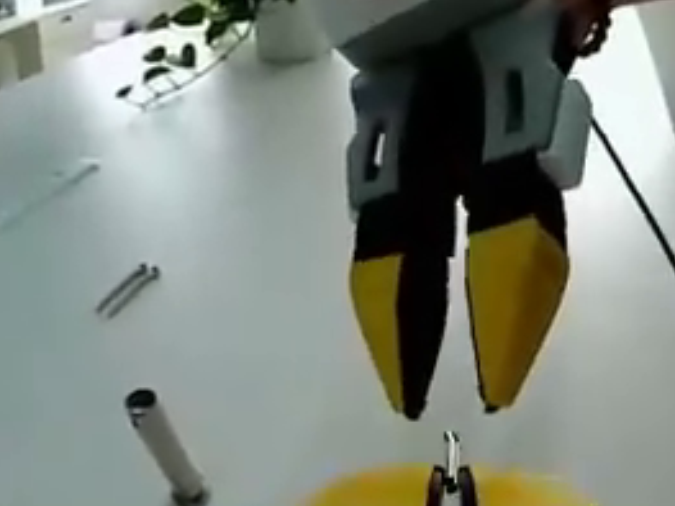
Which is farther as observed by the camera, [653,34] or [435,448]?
[653,34]

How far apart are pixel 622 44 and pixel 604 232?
79.0 cm

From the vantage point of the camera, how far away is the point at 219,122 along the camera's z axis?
0.618 meters

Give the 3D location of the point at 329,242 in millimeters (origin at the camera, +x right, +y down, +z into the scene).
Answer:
(-5, -7, 388)

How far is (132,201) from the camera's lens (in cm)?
46.6

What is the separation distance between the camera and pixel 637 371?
0.837ft

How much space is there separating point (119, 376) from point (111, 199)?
0.233 meters

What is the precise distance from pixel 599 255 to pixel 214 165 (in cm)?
35.6

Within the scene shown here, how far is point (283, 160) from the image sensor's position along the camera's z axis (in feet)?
1.676

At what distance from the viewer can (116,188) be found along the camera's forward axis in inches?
19.28

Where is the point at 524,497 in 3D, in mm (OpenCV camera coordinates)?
(34, 47, 91)

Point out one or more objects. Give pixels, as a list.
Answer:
- cotter pin [452, 455]

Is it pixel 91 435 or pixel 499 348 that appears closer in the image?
pixel 499 348

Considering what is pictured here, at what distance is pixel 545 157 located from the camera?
142 mm

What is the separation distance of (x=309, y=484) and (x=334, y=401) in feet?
0.163

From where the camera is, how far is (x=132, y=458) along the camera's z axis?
0.789 ft

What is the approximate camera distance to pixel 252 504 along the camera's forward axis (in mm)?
218

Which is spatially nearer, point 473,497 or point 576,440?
point 473,497
